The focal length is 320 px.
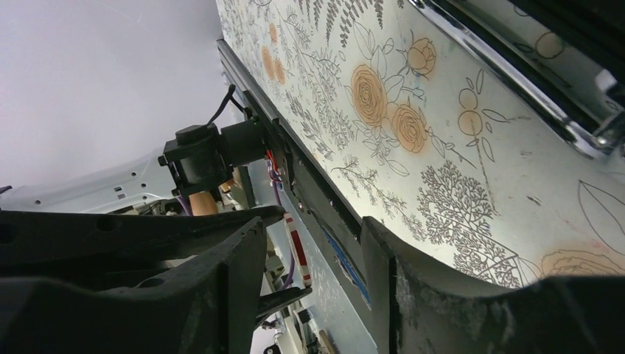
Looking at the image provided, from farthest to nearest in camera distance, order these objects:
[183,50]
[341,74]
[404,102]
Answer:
[183,50] > [341,74] > [404,102]

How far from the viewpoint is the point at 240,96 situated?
2.005 ft

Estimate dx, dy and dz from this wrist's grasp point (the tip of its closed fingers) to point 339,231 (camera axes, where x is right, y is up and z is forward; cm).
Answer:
(2.7, -3.6, 19.5)

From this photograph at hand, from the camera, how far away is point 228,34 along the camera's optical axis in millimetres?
540

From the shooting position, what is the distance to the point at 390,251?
9.5 centimetres

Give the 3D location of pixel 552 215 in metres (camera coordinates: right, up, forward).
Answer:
(0.086, -0.013, 0.114)

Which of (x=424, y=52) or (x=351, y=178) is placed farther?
(x=351, y=178)

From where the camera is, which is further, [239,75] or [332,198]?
[239,75]

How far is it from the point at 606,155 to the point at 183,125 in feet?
2.566

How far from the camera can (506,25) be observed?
10.6cm

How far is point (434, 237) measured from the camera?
187 mm

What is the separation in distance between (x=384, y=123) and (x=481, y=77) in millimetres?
76

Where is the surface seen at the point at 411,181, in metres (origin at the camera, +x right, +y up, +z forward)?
(0.057, -0.001, 0.189)

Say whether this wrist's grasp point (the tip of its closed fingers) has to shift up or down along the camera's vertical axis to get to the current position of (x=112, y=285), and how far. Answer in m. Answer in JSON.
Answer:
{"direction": "down", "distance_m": 0.032}

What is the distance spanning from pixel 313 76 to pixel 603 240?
0.719 ft

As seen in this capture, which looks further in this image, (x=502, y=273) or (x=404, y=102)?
(x=404, y=102)

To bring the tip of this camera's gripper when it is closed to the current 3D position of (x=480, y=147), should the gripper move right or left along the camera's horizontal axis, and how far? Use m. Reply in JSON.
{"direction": "right", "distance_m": 0.070}

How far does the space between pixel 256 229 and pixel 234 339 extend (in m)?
0.042

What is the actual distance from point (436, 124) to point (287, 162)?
280 mm

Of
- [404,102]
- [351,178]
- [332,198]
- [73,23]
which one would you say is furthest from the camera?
[73,23]

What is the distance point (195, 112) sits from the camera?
75.1 centimetres

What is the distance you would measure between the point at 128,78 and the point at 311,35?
55.2 centimetres

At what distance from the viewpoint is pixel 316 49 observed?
9.71 inches

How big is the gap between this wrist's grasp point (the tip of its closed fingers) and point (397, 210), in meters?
0.086

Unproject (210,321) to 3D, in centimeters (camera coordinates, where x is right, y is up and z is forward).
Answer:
(-2.2, -3.0, 6.7)

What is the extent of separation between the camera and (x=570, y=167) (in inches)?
4.06

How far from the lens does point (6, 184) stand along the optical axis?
653 millimetres
